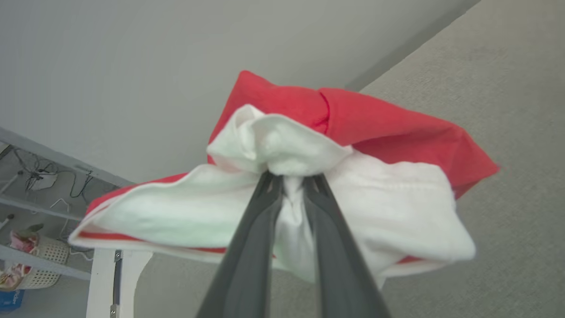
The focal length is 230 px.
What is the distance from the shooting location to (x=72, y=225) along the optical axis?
1115 mm

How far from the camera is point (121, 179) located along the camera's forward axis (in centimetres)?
52.5

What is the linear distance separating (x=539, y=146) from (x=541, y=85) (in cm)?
9.7

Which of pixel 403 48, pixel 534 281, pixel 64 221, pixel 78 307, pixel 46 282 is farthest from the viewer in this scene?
pixel 64 221

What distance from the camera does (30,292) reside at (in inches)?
41.12

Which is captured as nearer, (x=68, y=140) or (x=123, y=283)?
(x=68, y=140)

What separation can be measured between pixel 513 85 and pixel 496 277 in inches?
9.90

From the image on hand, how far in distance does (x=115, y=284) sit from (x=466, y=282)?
0.802 meters

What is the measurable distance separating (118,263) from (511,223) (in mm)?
878

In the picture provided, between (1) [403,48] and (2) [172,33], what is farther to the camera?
(1) [403,48]

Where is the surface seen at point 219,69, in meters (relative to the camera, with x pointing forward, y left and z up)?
(0.427, 0.118, 0.169)

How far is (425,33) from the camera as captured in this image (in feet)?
1.893

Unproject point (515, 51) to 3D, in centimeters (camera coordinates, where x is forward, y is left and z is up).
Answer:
(31.9, -34.6, 15.9)

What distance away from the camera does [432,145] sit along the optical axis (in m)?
0.127

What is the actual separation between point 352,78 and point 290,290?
508mm

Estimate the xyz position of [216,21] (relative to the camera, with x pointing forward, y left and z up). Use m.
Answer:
(0.364, 0.108, 0.224)

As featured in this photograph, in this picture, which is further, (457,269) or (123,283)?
(123,283)

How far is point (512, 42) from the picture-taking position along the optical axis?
329mm

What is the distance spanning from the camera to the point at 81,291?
0.905 m

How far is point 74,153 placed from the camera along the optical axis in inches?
16.94

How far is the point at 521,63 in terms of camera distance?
30.6 cm

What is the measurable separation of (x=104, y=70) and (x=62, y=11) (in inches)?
3.56

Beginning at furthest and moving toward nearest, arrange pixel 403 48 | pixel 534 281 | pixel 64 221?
1. pixel 64 221
2. pixel 403 48
3. pixel 534 281
